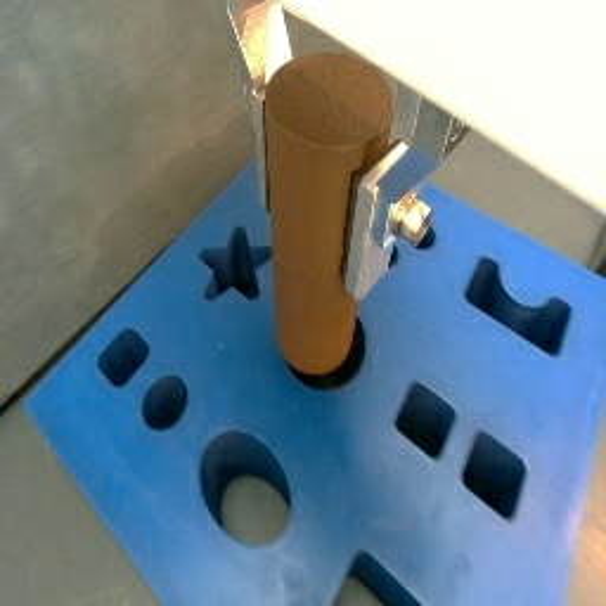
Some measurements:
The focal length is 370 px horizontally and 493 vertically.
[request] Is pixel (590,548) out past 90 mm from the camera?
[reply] Yes.
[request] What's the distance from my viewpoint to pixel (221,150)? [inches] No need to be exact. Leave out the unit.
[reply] 12
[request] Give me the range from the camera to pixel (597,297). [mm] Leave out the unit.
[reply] 200
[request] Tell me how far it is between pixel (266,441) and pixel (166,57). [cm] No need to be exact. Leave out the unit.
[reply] 24
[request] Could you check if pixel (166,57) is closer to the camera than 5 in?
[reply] No.
